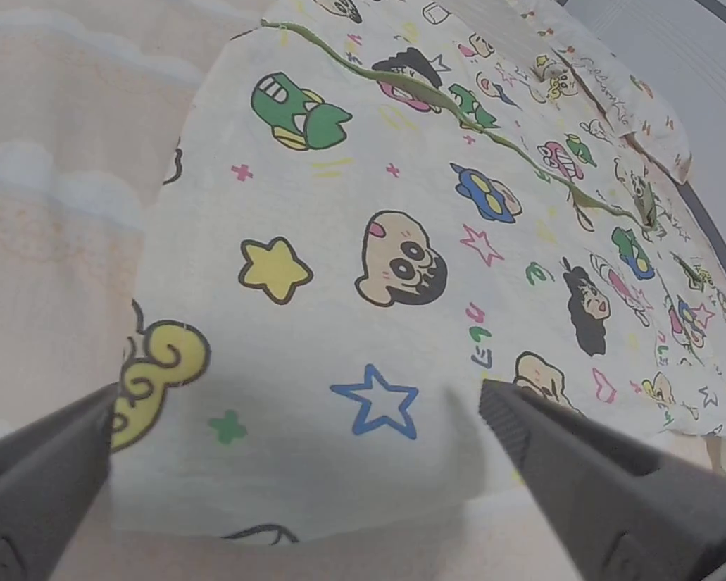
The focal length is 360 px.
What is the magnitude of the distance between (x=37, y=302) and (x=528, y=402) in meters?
0.124

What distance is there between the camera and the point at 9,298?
66mm

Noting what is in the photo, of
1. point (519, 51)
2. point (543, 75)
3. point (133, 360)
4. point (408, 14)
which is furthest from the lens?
point (519, 51)

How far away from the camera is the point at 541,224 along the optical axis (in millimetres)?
209

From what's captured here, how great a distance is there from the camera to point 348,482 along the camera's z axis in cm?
9.4

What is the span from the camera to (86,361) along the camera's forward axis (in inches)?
2.86

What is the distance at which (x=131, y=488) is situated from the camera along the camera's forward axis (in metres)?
0.067

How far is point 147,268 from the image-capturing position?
0.288 ft

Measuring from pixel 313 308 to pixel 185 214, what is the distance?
47 millimetres

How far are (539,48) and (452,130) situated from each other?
662 mm

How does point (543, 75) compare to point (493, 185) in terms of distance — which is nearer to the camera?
point (493, 185)

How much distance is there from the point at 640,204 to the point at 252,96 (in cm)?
45.3

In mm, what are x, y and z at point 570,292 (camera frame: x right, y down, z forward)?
(113, 5, 190)

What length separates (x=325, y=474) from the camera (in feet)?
0.300

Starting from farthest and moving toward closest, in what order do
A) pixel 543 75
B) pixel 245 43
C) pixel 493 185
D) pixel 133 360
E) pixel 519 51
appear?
pixel 519 51, pixel 543 75, pixel 493 185, pixel 245 43, pixel 133 360

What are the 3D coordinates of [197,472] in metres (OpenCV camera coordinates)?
(-0.036, 0.043, 0.076)

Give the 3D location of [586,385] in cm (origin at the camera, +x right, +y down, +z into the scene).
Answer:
(10.7, 4.9, 16.6)

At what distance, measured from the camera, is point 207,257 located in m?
0.097

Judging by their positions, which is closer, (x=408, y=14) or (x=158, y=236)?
(x=158, y=236)

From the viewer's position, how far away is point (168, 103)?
0.115 meters

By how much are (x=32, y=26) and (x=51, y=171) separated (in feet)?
0.299

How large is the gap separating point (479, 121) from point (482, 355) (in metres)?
0.181

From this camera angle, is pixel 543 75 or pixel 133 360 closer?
pixel 133 360
